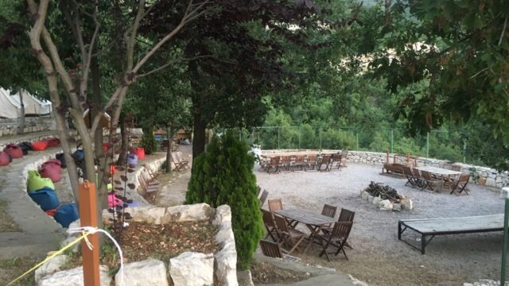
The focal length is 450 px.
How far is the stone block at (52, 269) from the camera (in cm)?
295.1
